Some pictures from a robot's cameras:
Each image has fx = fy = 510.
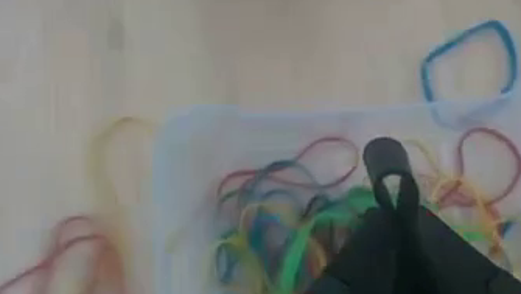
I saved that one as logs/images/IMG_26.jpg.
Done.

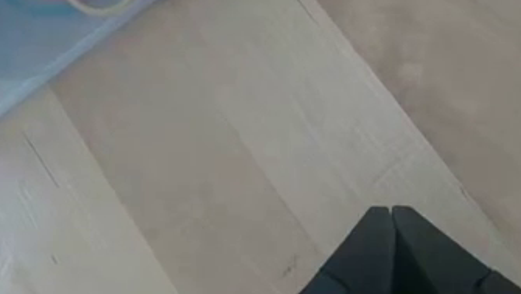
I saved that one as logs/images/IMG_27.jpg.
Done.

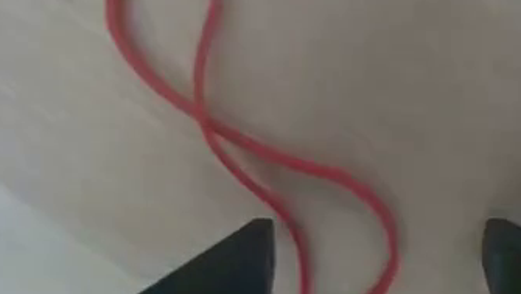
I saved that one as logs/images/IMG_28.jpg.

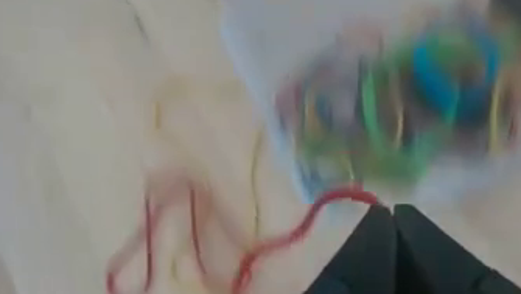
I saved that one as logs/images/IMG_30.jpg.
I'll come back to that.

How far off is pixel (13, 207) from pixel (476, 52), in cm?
Best guess: 29.3cm.

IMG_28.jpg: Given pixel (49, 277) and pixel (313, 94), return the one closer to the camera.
I'd say pixel (313, 94).

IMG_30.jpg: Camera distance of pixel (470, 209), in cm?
27.1cm.

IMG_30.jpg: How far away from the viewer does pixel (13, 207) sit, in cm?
Estimated at 32.2cm.

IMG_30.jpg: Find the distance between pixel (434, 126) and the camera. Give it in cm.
That's 27.1cm.

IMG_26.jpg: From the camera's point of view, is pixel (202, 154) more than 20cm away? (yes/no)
yes

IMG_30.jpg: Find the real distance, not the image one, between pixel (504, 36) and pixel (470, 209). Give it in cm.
About 11.4cm apart.

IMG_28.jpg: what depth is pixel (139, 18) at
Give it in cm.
10.7cm from the camera.

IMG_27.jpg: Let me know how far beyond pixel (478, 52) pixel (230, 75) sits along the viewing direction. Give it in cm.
2.9cm.

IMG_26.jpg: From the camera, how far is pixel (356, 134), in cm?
28.6cm from the camera.

